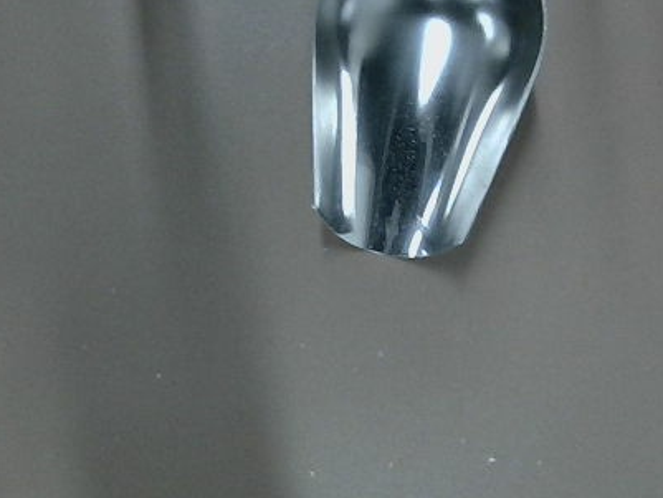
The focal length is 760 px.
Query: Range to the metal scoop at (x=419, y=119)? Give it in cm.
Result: It's roughly 32.7 cm from the lens.
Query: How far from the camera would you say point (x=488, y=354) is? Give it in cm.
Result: It's roughly 34.8 cm from the lens.
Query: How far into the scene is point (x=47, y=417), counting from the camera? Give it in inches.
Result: Roughly 14.0 in from the viewpoint.
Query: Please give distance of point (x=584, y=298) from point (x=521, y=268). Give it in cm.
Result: It's about 3.2 cm.
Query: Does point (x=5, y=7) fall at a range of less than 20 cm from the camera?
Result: No
